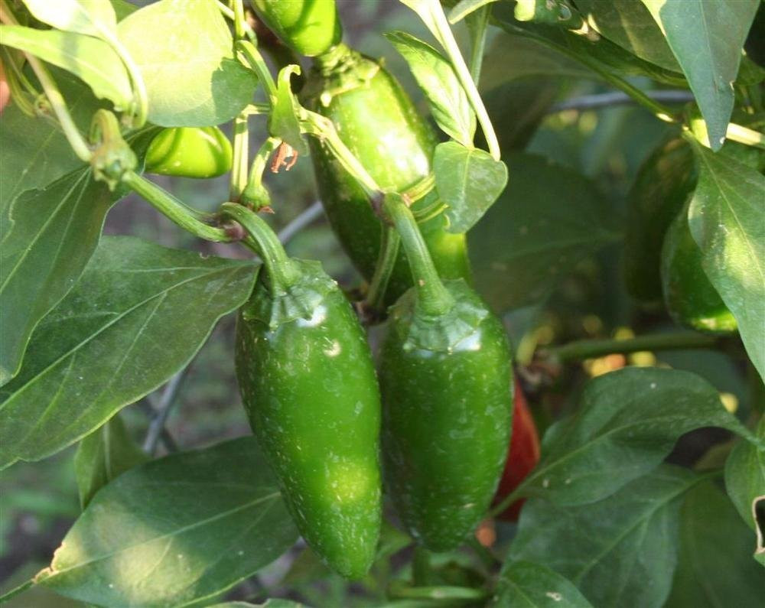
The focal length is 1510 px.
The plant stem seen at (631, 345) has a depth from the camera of 49.2 cm.
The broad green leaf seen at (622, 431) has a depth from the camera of 40.3 cm.
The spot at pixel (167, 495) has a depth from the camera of 39.9 cm.
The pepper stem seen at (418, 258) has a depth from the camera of 34.6 cm.
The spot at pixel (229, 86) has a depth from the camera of 33.2 cm.
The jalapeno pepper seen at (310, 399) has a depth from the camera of 34.3 cm.
